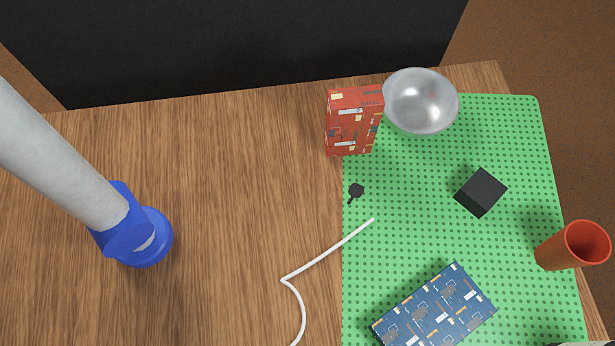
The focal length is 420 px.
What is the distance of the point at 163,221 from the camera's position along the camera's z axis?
714 millimetres

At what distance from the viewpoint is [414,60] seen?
3.923ft

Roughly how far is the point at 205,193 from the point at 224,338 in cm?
25.4

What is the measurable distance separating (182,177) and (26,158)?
0.395 m

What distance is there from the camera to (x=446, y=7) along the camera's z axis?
1.019 metres

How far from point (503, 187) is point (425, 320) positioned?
27.3 cm

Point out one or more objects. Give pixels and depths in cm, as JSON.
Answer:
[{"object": "bowl", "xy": [419, 102], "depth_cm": 84.4}, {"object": "cup", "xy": [579, 241], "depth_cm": 67.4}, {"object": "box", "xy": [352, 119], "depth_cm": 67.8}]

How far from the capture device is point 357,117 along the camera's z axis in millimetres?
674

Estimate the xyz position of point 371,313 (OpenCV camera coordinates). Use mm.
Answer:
(106, 232, 686)

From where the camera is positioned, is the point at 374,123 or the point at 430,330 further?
the point at 374,123

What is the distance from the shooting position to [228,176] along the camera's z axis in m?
0.785

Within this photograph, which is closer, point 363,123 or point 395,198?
point 363,123

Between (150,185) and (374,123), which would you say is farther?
(150,185)

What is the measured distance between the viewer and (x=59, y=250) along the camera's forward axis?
2.394ft

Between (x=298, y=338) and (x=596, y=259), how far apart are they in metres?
0.470

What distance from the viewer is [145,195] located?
0.770 m

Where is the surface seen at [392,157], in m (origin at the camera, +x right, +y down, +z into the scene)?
(0.163, -0.030, 0.800)

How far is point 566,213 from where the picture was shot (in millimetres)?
1385
